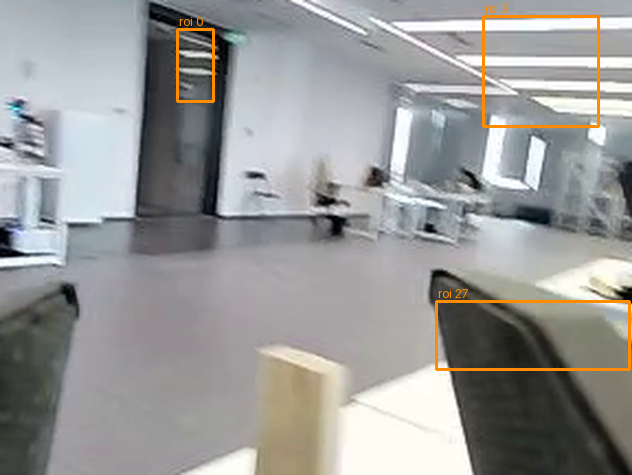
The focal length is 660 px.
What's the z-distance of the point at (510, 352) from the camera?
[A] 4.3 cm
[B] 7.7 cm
[B]
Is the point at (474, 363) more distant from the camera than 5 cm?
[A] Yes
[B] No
[A]
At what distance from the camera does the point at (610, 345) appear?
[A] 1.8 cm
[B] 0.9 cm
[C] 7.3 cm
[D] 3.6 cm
[C]
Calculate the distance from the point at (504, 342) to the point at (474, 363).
0.9 cm
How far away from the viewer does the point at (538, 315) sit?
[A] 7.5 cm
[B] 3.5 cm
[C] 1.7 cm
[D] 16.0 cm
[A]
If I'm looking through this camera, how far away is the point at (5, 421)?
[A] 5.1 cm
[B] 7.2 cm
[B]
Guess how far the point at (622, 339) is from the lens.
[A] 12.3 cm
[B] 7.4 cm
[B]
